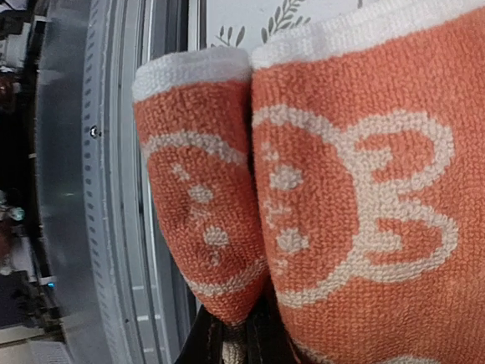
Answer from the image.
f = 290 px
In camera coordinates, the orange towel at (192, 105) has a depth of 7.3 cm.
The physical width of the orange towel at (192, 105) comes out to 2.9 cm.
